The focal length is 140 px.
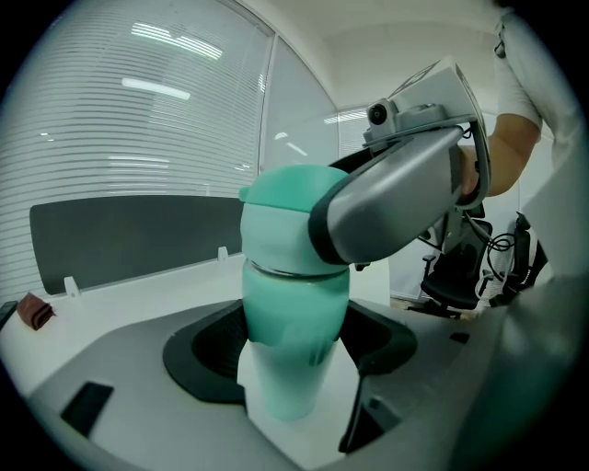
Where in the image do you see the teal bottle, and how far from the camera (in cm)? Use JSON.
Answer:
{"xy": [296, 308], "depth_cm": 5.7}

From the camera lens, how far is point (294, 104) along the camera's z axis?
78.7 centimetres

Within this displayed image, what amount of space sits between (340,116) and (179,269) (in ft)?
7.411

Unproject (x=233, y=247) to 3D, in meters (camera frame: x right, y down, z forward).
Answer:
(-0.261, 0.062, 0.571)

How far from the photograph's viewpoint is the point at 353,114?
4.544 ft

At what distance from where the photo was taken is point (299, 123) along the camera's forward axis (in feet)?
2.858

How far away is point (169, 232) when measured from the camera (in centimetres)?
35.7

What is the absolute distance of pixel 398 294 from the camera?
136.4 cm

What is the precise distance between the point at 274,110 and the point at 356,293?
995 millimetres

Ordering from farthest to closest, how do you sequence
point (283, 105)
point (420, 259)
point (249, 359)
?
point (420, 259)
point (283, 105)
point (249, 359)

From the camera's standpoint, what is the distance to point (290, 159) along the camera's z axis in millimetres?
847

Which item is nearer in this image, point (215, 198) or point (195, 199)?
point (195, 199)

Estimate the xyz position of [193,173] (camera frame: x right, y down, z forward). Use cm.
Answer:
(-36.4, -22.0, 41.9)

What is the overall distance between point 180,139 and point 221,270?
491mm

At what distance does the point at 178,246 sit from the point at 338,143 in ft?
6.358

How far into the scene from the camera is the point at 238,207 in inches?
22.52

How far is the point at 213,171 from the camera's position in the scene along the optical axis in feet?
1.577

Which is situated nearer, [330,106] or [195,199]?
[195,199]
